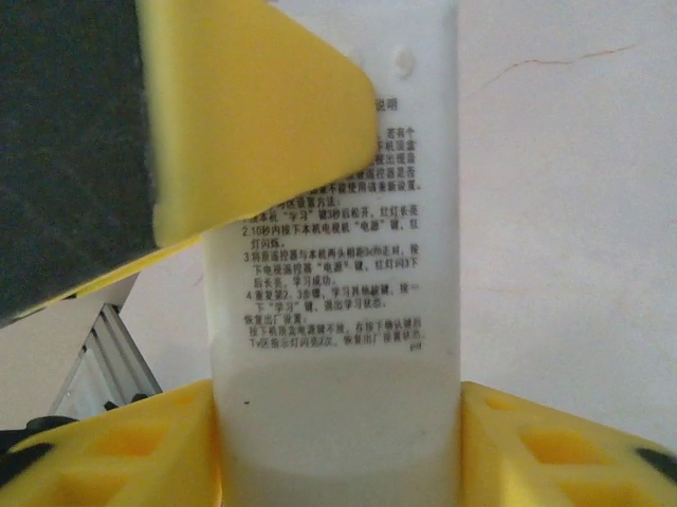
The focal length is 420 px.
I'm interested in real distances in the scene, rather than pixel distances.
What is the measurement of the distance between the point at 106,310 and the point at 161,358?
20.3 centimetres

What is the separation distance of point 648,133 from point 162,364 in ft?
1.601

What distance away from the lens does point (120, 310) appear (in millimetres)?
631

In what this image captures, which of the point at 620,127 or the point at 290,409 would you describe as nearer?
the point at 290,409

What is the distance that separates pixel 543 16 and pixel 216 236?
325 mm

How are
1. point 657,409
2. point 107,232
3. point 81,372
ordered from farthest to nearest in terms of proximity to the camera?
point 81,372 > point 657,409 > point 107,232

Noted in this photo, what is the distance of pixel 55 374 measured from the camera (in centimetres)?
61.4

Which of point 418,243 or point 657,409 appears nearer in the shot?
point 418,243

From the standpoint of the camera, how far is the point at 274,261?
7.2 cm

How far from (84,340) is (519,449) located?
708 mm

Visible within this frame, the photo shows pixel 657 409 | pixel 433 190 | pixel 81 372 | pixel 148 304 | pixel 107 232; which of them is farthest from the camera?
pixel 81 372

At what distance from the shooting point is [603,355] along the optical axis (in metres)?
0.209

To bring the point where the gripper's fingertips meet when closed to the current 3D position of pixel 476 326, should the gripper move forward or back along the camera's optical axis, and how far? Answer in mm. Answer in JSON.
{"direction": "forward", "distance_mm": 161}

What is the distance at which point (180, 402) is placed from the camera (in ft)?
0.259

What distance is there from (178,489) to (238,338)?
25 mm

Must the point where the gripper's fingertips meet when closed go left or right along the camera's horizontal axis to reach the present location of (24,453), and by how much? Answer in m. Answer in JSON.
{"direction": "left", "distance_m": 0.047}

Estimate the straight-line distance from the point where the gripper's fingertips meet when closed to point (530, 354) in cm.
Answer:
17.5

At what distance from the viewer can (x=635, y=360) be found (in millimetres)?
200

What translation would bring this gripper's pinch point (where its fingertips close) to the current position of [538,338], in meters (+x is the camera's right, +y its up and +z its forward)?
(0.111, -0.014, 0.136)

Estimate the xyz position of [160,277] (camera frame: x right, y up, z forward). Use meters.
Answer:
(-0.232, -0.031, 0.546)

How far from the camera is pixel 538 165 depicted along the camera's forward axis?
26.2 cm

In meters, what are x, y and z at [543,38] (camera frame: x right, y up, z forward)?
(0.145, 0.151, 0.289)

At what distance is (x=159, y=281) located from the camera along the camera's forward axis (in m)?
0.543

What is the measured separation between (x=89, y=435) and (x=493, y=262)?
240 millimetres

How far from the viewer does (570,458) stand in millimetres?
69

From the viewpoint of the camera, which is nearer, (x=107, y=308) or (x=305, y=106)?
(x=305, y=106)

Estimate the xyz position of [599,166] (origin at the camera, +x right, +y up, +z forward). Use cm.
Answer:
(15.2, 5.1, 23.8)
